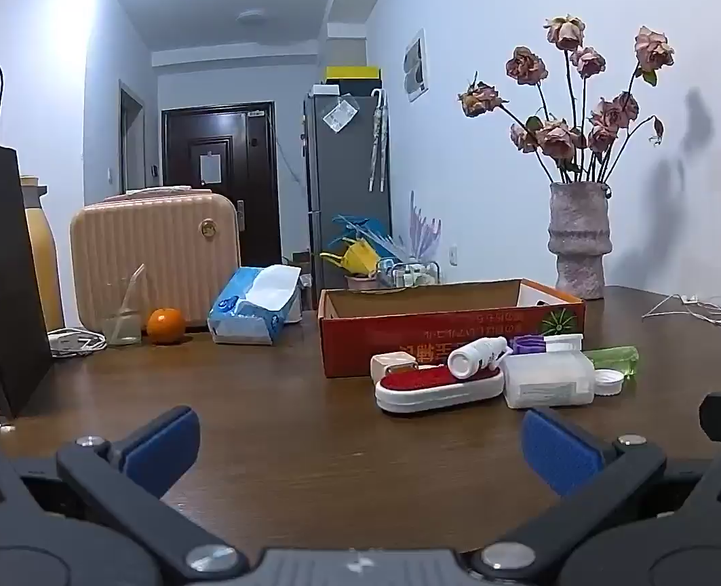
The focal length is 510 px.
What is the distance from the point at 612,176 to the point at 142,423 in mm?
1166

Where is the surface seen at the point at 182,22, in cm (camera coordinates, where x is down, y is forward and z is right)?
(-237.1, 381.6, -156.9)

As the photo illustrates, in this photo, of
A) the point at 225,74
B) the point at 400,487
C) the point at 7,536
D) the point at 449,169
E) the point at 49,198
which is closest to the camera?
the point at 7,536

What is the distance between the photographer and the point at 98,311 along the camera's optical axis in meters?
0.77

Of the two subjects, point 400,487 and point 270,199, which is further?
point 270,199

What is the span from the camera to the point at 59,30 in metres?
2.52

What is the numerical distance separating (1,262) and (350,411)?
443 millimetres

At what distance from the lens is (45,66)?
2.53 metres

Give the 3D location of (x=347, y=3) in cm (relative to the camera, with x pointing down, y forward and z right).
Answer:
(-222.5, 345.9, -10.2)

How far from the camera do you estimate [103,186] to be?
3.12 meters

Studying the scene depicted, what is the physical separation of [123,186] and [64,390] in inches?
149.95

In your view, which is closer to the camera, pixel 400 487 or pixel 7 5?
pixel 400 487

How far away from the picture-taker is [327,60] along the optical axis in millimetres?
4065

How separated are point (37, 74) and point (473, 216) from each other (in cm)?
277.7

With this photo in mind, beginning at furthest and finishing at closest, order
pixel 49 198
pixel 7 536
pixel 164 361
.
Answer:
pixel 49 198 → pixel 164 361 → pixel 7 536

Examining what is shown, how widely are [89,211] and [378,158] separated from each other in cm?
289.0

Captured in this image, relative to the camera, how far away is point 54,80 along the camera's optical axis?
2561mm

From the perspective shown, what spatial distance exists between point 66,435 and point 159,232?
47.4 cm

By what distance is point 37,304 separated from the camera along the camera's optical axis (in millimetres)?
639

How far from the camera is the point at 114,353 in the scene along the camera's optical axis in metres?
0.73

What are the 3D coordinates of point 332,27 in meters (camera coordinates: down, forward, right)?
(-2.245, 3.880, -0.238)

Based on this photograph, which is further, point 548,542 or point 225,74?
point 225,74

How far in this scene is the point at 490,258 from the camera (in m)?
2.00
